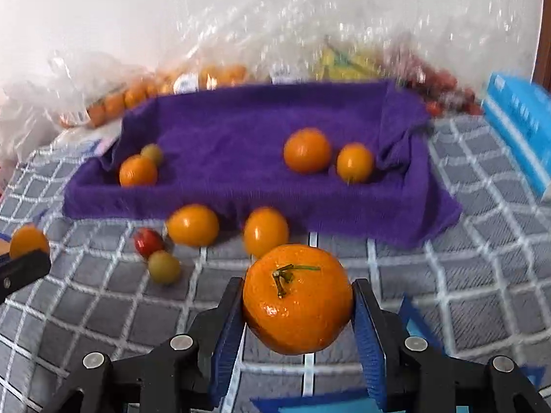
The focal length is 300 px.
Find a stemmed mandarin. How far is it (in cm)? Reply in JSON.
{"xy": [297, 300], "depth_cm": 9.5}
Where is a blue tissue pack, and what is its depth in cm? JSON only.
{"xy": [542, 141], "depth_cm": 21.0}
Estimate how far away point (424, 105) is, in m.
0.310
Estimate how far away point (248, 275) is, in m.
0.108
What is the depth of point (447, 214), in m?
0.215
